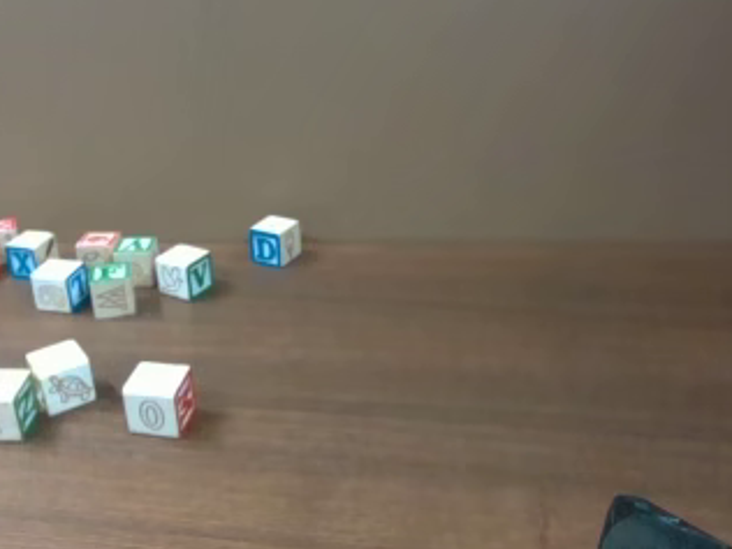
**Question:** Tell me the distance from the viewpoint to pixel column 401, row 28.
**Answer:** About 56.1 centimeters

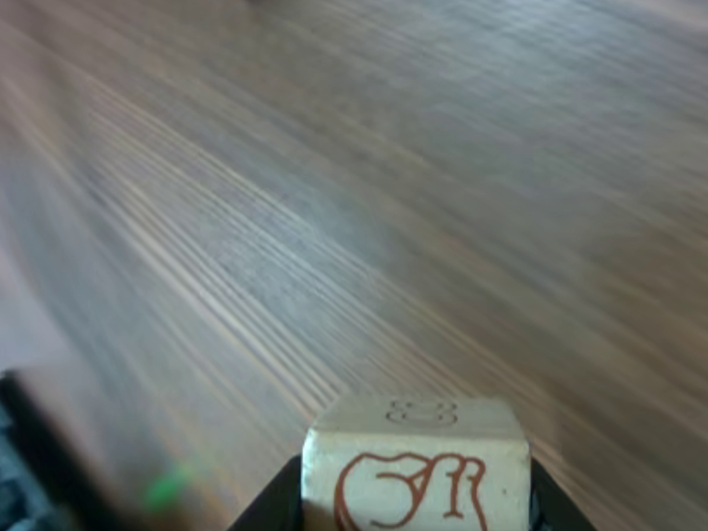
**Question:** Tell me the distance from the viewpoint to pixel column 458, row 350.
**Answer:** About 14.1 centimeters

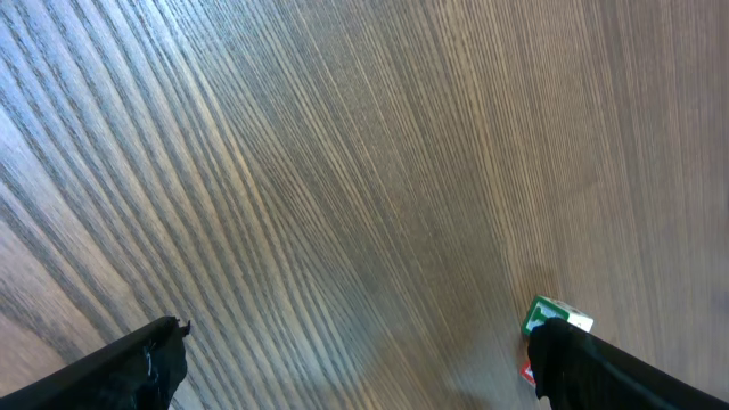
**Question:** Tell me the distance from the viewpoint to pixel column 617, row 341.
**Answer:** About 34.2 centimeters

